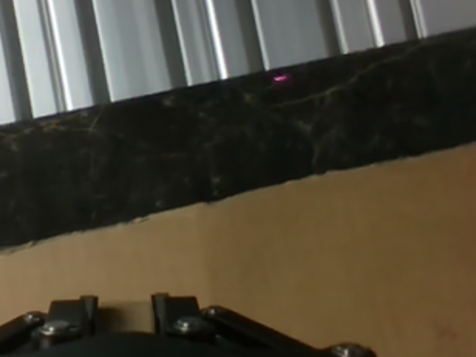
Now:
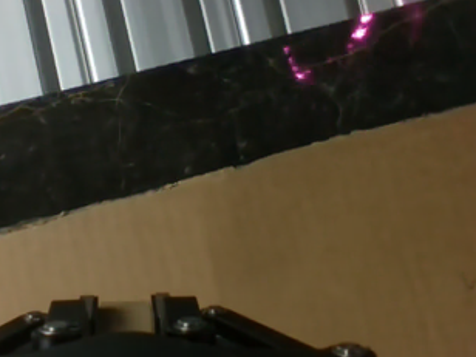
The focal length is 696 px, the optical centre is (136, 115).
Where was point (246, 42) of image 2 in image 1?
[223, 75]
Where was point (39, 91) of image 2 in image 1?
[11, 118]
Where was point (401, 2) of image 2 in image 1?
[380, 41]
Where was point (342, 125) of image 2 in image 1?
[317, 165]
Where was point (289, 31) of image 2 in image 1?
[267, 67]
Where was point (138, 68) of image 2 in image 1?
[112, 98]
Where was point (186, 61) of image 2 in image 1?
[162, 93]
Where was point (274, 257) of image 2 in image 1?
[242, 296]
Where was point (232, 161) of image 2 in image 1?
[205, 196]
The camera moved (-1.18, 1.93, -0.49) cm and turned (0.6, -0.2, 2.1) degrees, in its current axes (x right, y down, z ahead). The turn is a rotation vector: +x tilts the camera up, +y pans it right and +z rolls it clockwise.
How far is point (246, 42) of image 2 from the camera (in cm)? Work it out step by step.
Match in image 1: (223, 75)
Lens distortion: small
Without the rotation = (223, 75) rotated by (-0.6, 0.2, -2.1) degrees = (224, 79)
Parallax in y = 79 − 42 = 37 px
Pixels from centre = 79 − 115 = -36 px
Depth = (focal length × move down − pixels from centre × move ahead) ÷ parallax = (696 × 1.93 − (-36) × (-0.49)) ÷ 37 = (1343.28 − 17.64) ÷ 37 = 1325.64 ÷ 37 = 35.8 cm
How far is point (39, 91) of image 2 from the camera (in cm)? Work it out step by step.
Match in image 1: (11, 118)
Lens distortion: small
Without the rotation = (11, 118) rotated by (-0.6, 0.2, -2.1) degrees = (14, 130)
Parallax in y = 130 − 91 = 39 px
Pixels from centre = 130 − 115 = 15 px
Depth = (focal length × move down − pixels from centre × move ahead) ÷ parallax = (696 × 1.93 − 15 × (-0.49)) ÷ 39 = (1343.28 − (-7.35)) ÷ 39 = 1350.63 ÷ 39 = 34.6 cm
